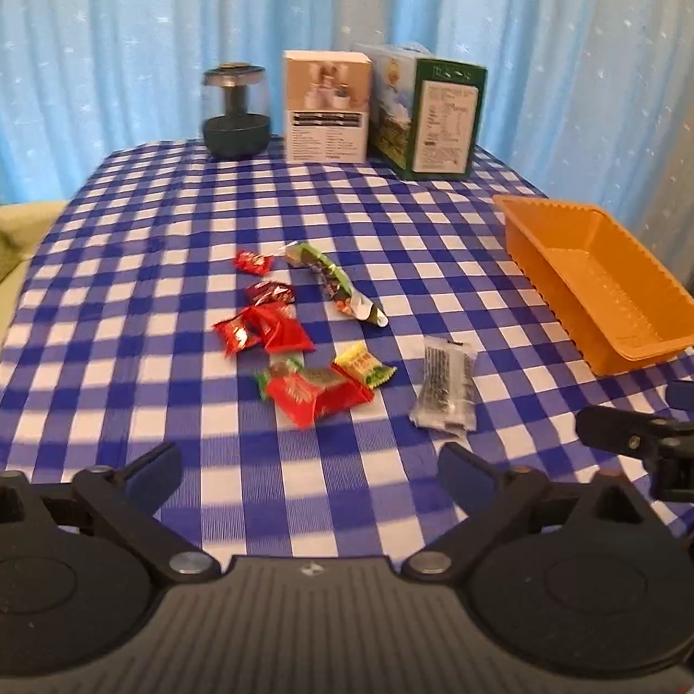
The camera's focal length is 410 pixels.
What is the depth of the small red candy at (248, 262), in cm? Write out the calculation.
Physical size ≈ 3.9 cm
Opposite edges: (234, 259), (270, 267)
Apparent size = √((270 − 234)² + (267 − 259)²) = 37 px
Depth = focal length × physical size / apparent size = 410 × 3.9 / 37 = 43.2 cm
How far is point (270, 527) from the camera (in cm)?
24.4
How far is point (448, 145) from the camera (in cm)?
55.9
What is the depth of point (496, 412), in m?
0.307
